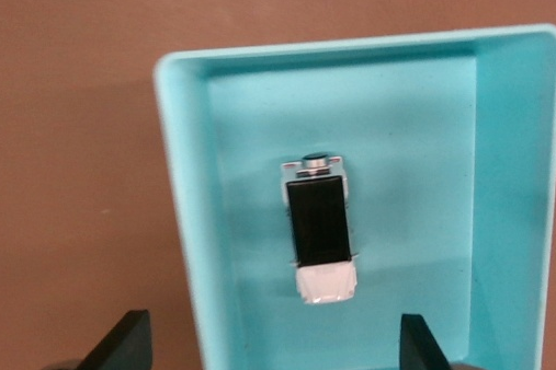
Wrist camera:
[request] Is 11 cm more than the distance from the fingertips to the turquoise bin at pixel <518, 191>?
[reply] no
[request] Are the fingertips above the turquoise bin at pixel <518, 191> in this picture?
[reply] no
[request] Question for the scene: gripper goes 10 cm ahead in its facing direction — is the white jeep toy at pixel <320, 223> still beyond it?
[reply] yes
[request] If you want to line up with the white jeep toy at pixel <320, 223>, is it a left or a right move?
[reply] right
